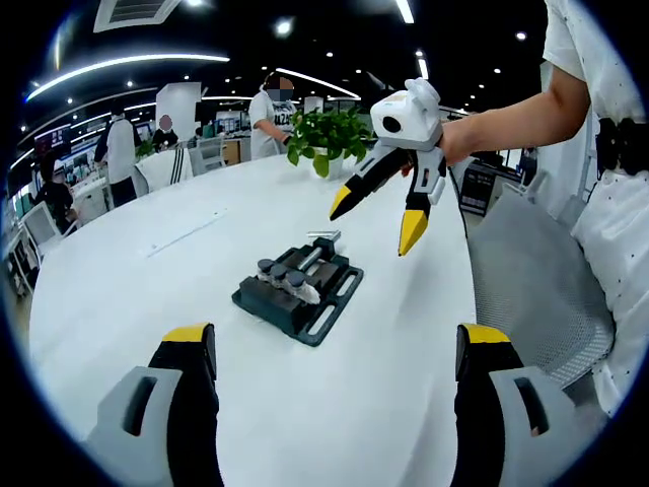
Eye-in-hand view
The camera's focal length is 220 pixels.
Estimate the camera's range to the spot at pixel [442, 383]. 16.6 centimetres
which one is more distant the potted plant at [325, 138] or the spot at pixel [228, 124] the spot at pixel [228, 124]
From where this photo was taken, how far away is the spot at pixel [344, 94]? 537.4 centimetres
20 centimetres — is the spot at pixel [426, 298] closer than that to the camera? no
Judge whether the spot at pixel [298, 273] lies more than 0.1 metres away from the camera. yes
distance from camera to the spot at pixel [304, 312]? 22.8 centimetres
